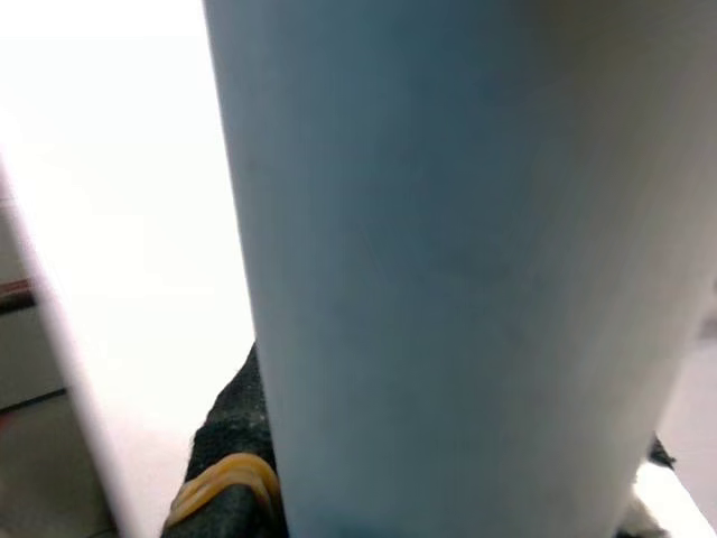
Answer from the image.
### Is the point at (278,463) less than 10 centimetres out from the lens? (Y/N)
Y

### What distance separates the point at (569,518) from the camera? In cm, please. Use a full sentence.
Looking through the camera, the point at (569,518) is about 5.9 centimetres away.

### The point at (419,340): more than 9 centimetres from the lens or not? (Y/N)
N

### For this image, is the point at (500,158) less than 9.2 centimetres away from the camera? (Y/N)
Y

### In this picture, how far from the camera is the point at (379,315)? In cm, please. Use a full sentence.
The image puts the point at (379,315) at a depth of 4.7 centimetres.

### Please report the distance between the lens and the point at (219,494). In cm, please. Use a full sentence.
Seen from the camera, the point at (219,494) lies at a depth of 6.2 centimetres.

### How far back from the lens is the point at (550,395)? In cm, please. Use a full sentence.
The camera sees the point at (550,395) at a depth of 4.9 centimetres.

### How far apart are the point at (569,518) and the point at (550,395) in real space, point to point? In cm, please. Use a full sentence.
The distance of the point at (569,518) from the point at (550,395) is about 2.3 centimetres.

